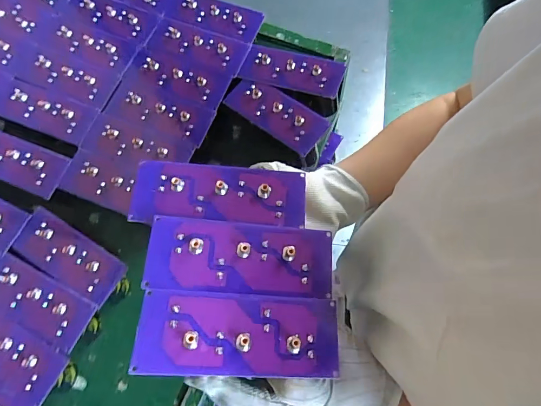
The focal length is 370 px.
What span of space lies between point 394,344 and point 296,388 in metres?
0.07

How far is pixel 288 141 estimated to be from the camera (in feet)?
1.46

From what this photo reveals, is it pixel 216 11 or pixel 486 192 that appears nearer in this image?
pixel 486 192

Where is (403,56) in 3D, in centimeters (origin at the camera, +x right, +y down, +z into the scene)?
(62.7, -68.8, 169.7)

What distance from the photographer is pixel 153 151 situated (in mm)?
470

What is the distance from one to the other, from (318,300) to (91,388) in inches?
12.81

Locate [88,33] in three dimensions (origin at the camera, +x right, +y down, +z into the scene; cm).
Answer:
(-25.3, -23.8, 53.2)

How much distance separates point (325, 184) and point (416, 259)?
0.15 meters

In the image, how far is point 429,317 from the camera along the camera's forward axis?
0.727ft

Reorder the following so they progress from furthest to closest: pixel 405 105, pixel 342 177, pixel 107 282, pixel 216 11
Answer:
pixel 405 105
pixel 216 11
pixel 107 282
pixel 342 177

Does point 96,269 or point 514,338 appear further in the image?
point 96,269

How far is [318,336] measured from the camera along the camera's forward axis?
0.27 metres

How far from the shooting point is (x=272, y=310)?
0.886 ft

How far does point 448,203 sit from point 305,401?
0.531 ft

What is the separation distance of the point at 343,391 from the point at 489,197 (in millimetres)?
168

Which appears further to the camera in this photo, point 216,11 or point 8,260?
point 216,11

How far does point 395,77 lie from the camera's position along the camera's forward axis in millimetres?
1633

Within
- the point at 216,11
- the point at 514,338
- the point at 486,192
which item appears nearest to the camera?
the point at 514,338

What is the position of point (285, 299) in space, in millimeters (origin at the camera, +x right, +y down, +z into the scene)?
(12, 71, 276)

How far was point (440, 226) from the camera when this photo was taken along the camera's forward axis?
0.23 metres

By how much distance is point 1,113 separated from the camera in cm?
50.5

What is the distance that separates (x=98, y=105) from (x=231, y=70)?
17.9cm

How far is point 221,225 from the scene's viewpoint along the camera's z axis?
289mm
